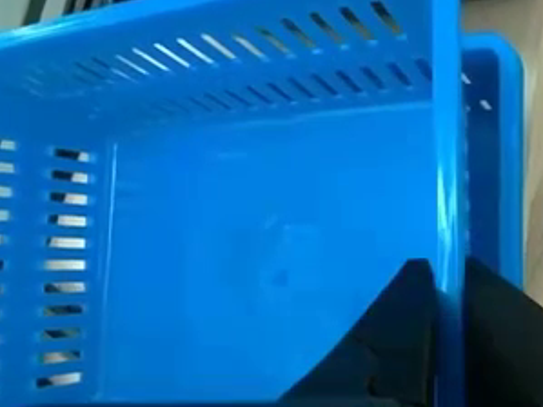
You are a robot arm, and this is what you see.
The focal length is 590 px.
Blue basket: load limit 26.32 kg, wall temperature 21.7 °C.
Could you estimate how far pixel column 55, row 84 is from the camera (metres)? Reply in plain English. -> Pixel column 55, row 84 sits 0.182 m from the camera.
How far is pixel column 13, row 269 away from the blue basket at column 187, row 217 (metres)? Reply in plain English. -> The direct distance between pixel column 13, row 269 and the blue basket at column 187, row 217 works out to 0.053 m.
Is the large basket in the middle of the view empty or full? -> The basket is empty.
Is pixel column 536, row 311 farther from the camera than pixel column 77, row 182? -> no
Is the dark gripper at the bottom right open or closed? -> Can't tell from this view
What's the distance to pixel column 529, row 166 from the camera position (metres)? Reply in plain English. -> Pixel column 529, row 166 lies at roughly 0.236 m from the camera.
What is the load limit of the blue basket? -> The blue basket's load limit is 26.32 kg.
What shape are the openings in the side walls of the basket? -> They are narrow, elongated slots.
